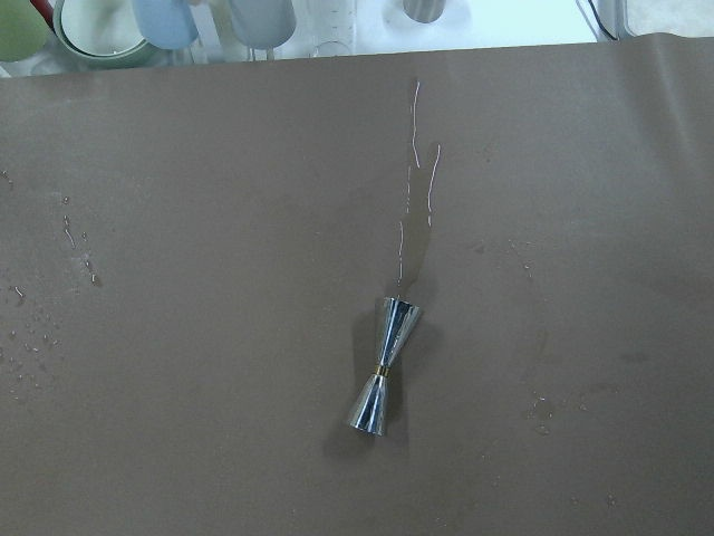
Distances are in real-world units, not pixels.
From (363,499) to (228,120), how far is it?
0.398 meters

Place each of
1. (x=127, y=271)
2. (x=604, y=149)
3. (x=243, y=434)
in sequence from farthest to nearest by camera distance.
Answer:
(x=604, y=149), (x=127, y=271), (x=243, y=434)

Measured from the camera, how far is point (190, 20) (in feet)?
1.816

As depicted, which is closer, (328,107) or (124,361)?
(124,361)

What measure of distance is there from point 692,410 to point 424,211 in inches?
12.52

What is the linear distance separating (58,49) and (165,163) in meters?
0.239

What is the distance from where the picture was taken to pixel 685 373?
19.65 inches

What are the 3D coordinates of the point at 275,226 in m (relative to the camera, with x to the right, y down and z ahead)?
(-0.083, -0.045, 0.522)

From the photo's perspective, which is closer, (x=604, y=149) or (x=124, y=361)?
(x=124, y=361)

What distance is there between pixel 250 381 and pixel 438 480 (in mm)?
195

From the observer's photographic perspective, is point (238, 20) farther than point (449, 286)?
Yes

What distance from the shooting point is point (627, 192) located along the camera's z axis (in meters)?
0.542

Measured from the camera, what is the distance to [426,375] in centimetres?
49.2

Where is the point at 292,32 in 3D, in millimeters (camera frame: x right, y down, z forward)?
(-74, -274, 597)

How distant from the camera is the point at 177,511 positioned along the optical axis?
45.6cm

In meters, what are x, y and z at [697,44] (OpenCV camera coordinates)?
(0.386, -0.257, 0.584)

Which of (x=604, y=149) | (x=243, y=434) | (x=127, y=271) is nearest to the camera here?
(x=243, y=434)

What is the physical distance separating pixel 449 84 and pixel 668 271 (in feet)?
0.981

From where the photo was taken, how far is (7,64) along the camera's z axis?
58.8 cm

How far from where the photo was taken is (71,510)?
1.485ft

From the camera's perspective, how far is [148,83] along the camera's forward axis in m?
0.552

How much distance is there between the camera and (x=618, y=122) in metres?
0.560

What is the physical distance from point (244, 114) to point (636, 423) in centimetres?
49.4
